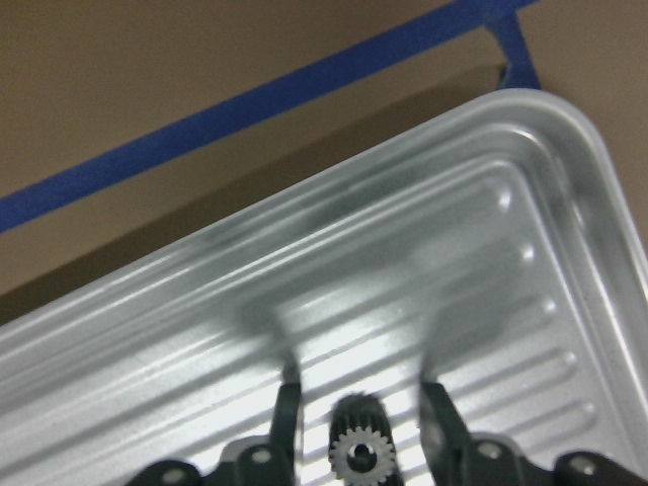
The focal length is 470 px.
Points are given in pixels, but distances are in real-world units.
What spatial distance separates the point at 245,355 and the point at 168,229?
4.9 centimetres

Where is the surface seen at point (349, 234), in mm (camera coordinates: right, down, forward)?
(8, -3, 151)

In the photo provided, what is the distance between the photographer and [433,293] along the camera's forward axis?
15.4cm

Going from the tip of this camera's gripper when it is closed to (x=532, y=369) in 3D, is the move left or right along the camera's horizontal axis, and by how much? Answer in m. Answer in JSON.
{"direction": "right", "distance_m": 0.057}

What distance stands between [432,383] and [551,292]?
49mm

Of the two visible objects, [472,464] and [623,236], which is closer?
[472,464]

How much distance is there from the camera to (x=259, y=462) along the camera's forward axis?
0.360 feet

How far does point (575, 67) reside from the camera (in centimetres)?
14.7

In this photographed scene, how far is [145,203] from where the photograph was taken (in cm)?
15.1

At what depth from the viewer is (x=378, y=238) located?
0.152 meters

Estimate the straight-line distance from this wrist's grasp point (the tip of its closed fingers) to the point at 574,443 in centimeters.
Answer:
7.5

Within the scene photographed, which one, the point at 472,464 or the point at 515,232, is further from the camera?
the point at 515,232

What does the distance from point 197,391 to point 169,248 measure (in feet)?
0.167

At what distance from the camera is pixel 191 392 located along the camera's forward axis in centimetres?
15.9

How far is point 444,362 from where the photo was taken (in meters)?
0.158

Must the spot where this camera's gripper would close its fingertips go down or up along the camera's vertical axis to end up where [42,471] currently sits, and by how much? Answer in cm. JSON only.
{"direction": "down", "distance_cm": 2.1}

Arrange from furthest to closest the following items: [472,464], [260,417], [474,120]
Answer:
1. [260,417]
2. [474,120]
3. [472,464]

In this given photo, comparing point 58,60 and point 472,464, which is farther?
point 58,60

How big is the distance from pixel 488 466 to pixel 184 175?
11.8cm

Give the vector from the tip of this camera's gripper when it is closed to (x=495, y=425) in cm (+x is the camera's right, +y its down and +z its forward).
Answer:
(4.6, 0.4, 0.0)

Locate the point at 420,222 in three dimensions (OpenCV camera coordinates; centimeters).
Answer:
(3.1, -0.7, 15.1)

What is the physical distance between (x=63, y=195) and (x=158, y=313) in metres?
0.049

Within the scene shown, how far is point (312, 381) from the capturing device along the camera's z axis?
0.159 m

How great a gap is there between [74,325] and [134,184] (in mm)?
50

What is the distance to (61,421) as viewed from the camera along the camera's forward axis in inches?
6.29

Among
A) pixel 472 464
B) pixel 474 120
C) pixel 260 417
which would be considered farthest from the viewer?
pixel 260 417

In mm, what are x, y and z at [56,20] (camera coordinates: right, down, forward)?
(-82, -69, 143)
